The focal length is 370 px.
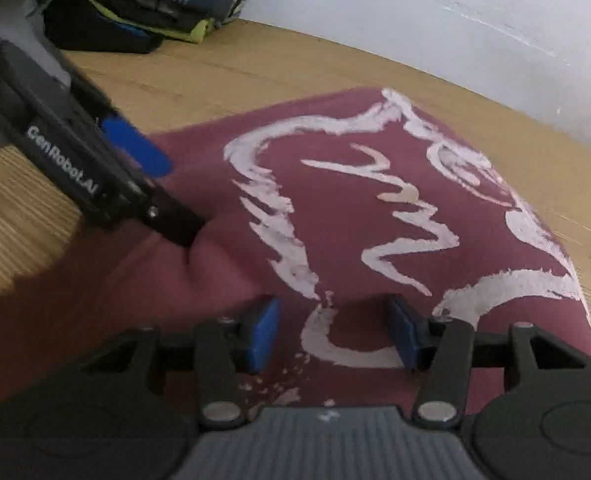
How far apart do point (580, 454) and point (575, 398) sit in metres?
0.01

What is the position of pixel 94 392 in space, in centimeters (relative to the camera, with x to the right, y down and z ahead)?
(-4.0, 2.9, 5.9)

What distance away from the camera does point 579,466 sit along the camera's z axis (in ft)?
0.12

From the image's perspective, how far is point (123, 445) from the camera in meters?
0.05

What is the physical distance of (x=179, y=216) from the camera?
0.16 meters

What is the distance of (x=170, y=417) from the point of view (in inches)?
2.19

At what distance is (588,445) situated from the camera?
1.56 inches

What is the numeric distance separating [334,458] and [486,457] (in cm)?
2.4

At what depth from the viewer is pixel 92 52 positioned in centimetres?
54.4

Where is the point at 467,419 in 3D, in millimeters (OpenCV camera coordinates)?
(31, 33, 55)

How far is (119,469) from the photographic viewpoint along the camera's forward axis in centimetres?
4.6

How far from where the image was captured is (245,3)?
668 mm

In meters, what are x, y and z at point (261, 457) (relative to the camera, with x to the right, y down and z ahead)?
(-0.006, 0.032, 0.047)

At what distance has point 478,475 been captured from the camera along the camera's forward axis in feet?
0.14

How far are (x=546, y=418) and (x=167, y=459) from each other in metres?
0.06
